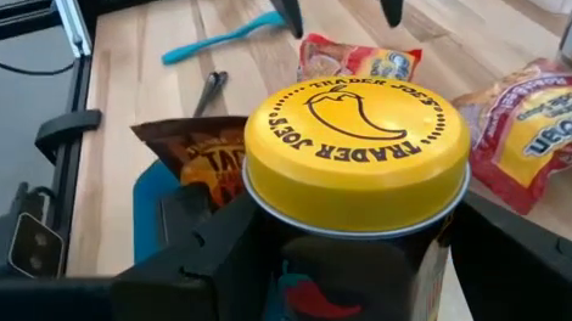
From the camera's viewpoint, would 'go right of the brown taco seasoning packet near (197, 145)' be a good hint for finding the round yellow lid?
A: no B: yes
B: yes
Knock the round yellow lid into the brown taco seasoning packet near (197, 145): which way does the brown taco seasoning packet near (197, 145) go on camera, right or left?
A: left B: right
A: left
Consider two claims. First: the brown taco seasoning packet near (197, 145) is farther from the lens than the round yellow lid. Second: the round yellow lid is farther from the lens than the brown taco seasoning packet near (197, 145). Which one is correct, the first claim or the second claim?
A: the second claim B: the first claim
B: the first claim
